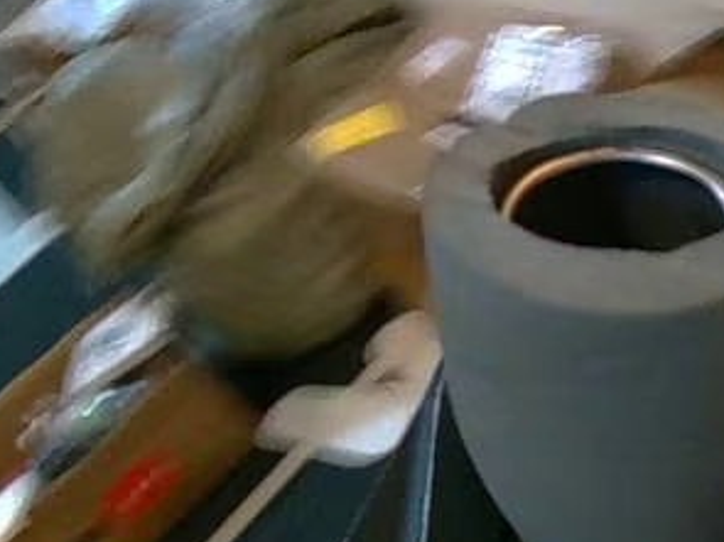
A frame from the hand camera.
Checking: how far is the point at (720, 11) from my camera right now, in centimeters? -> 95.4 cm
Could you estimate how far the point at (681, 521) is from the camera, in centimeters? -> 6.5 cm
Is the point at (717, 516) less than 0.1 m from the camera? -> yes
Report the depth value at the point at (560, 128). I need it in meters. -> 0.074 m
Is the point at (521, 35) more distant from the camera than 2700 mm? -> no
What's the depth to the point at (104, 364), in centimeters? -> 151.9 cm
